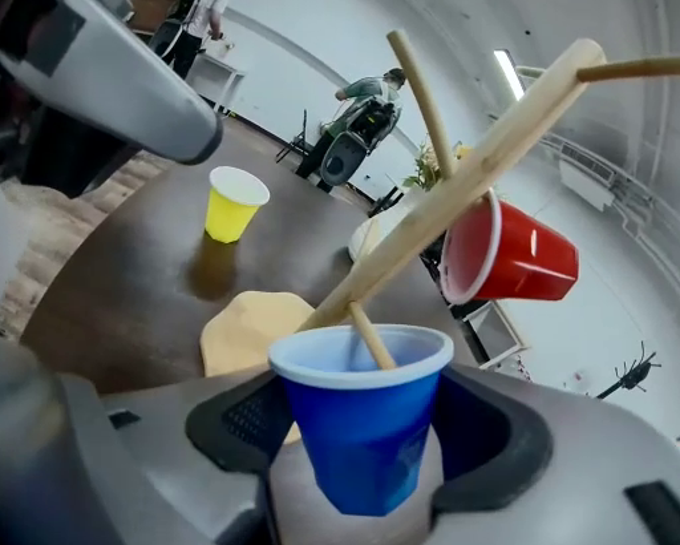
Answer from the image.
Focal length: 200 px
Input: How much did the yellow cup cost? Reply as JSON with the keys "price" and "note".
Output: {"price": null, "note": "I can't tell the price of the yellow cup from a photo."}
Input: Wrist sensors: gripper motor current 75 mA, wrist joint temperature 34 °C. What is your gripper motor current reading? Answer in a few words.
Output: 75 mA
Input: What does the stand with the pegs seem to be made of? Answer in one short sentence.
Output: It seems to be made of light-coloured wood.
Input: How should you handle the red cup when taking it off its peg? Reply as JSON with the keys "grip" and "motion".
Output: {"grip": "gentle, so the thin wall isn't crushed", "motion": "slide it slowly along the peg until it is clear, without tipping the stand"}
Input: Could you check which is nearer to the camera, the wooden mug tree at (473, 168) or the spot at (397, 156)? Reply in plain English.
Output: Looking at the wooden mug tree at (473, 168) and the spot at (397, 156), the camera sits closer to the wooden mug tree at (473, 168).
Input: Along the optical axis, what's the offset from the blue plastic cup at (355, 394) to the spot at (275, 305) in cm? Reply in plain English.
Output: The camera's distance to the spot at (275, 305) is greater than its distance to the blue plastic cup at (355, 394) by 17.0 cm.
